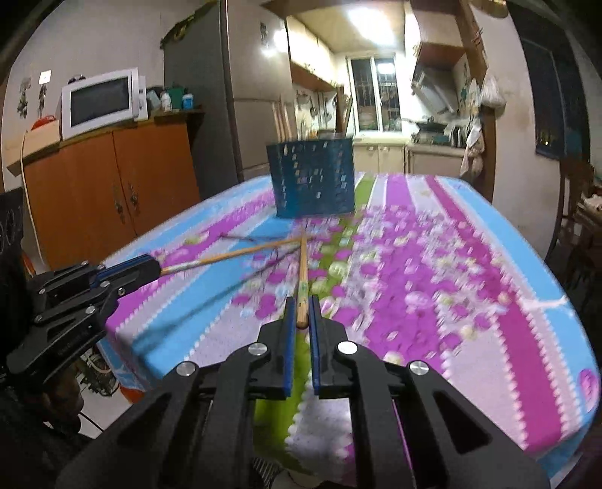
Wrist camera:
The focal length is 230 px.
1. Which of pixel (x=440, y=159) and pixel (x=423, y=259) is at the front, depth-wise?
Pixel (x=423, y=259)
2. Order pixel (x=388, y=114) and pixel (x=460, y=122) by distance to the camera: which is closest?
Pixel (x=460, y=122)
3. distance pixel (x=367, y=270) and pixel (x=429, y=217)
209 mm
4. Looking at this photo, is pixel (x=429, y=217) or pixel (x=367, y=270) farther from where the picture was taken?
Pixel (x=429, y=217)
5. Distance between pixel (x=388, y=114) and pixel (x=460, y=122) please
1779 mm
6. I'd like the distance from the camera to pixel (x=262, y=259).
299 mm
7. Next, the distance between pixel (x=440, y=159) and pixel (x=423, y=259).
1588 mm
